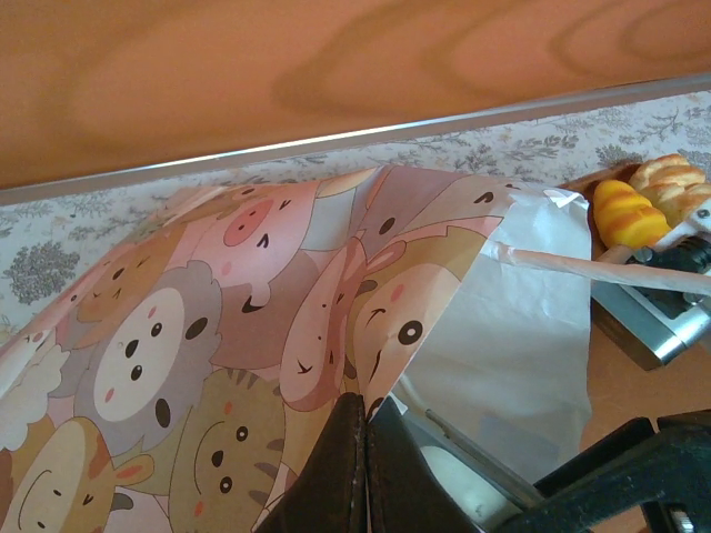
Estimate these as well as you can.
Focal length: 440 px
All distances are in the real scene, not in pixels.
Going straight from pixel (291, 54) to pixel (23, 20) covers 216mm.
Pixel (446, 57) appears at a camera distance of 481mm.
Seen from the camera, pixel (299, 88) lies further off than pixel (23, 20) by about 123mm.
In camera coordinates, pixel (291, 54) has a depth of 425mm.
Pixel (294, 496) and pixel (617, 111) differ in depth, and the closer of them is pixel (294, 496).
